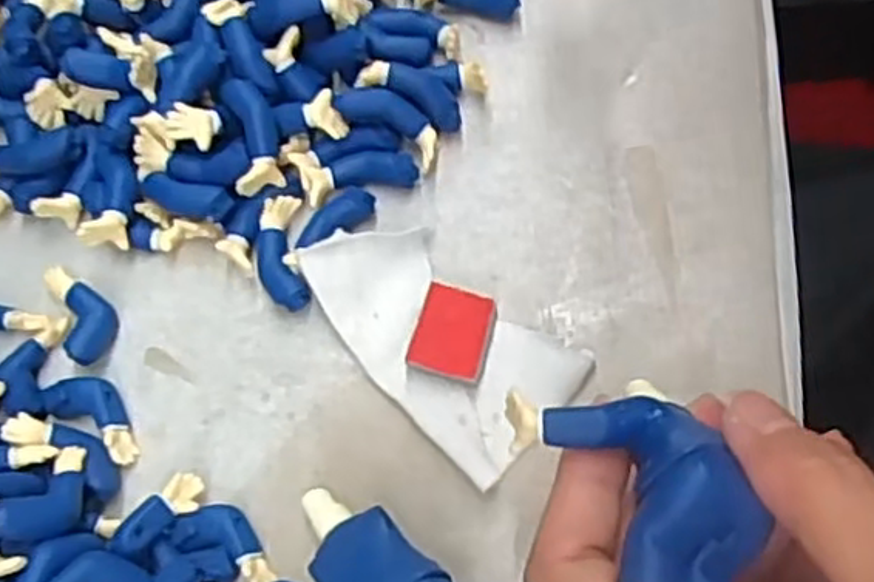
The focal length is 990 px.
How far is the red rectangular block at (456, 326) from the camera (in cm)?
24.1
